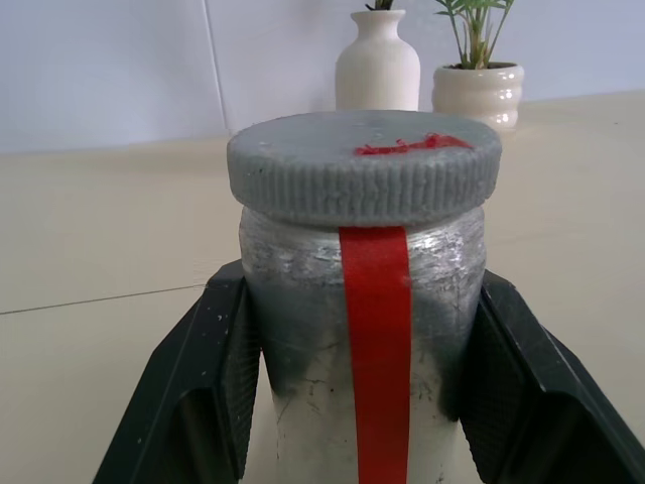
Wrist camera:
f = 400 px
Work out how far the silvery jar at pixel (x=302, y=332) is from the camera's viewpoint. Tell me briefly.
Approximately 0.065 m.
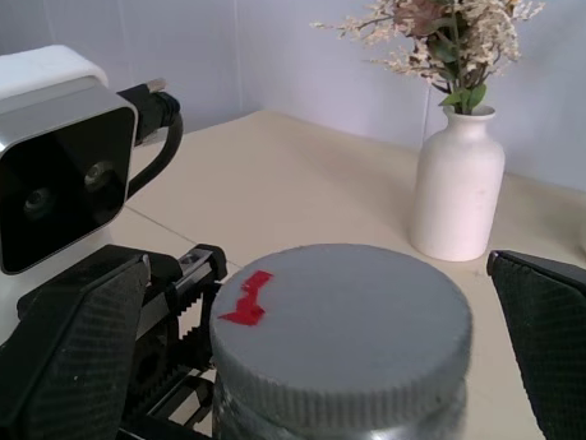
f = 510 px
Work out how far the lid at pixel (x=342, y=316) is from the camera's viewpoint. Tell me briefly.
Approximately 0.086 m.
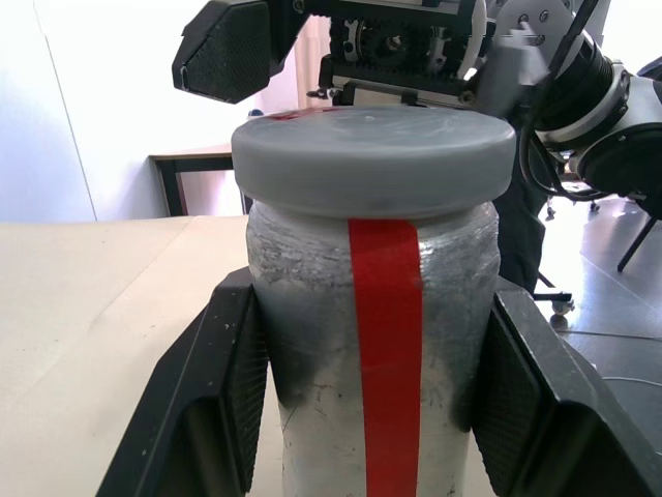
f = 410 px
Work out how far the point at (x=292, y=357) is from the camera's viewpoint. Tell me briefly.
Approximately 0.072 m.
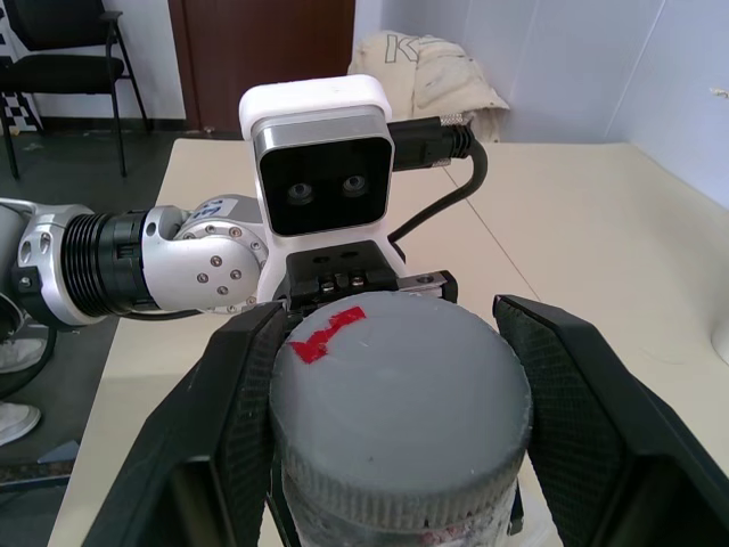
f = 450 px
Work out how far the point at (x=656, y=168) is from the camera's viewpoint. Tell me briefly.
Approximately 0.766 m.
